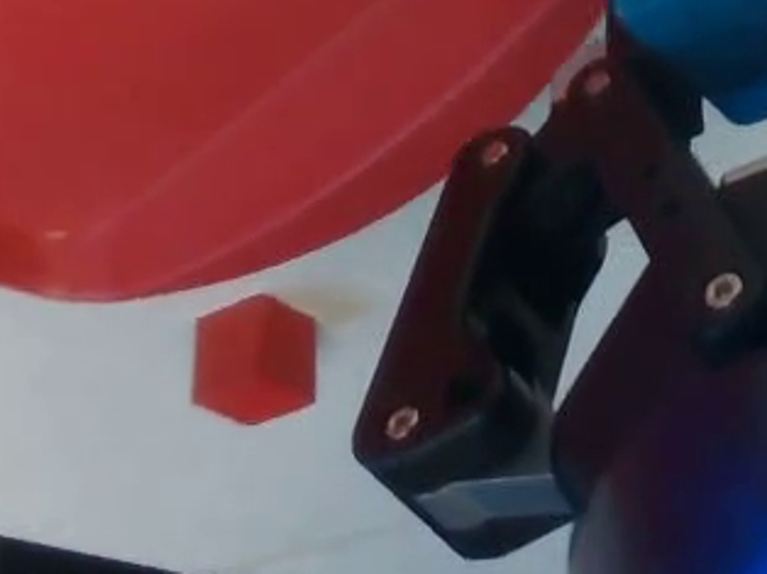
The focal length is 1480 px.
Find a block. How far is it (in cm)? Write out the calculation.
Position in the image: (255, 362)
Edge pixels: (255, 296), (255, 423)
Size in pixels = 423 - 296 = 127 px
Physical size ≈ 4.2 cm
Distance = focal length * physical size / size in pixels = 1480 * 4.2 / 127 = 48.9 cm
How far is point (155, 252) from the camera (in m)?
0.419
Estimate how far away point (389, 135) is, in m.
0.365
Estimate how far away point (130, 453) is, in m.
0.569
